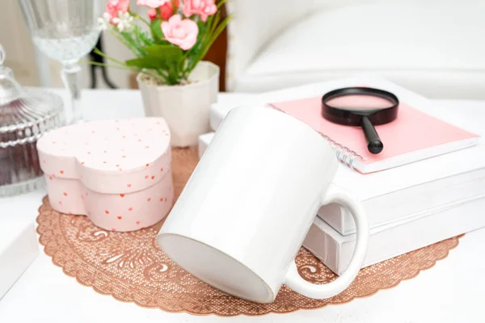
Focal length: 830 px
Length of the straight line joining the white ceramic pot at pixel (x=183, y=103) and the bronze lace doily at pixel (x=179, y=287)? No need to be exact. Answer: 22 cm.
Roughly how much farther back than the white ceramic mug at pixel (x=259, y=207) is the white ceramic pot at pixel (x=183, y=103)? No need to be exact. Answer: 24 cm.
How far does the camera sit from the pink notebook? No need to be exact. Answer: 64 cm.
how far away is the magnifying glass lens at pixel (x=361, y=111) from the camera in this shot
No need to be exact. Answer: 66 cm.
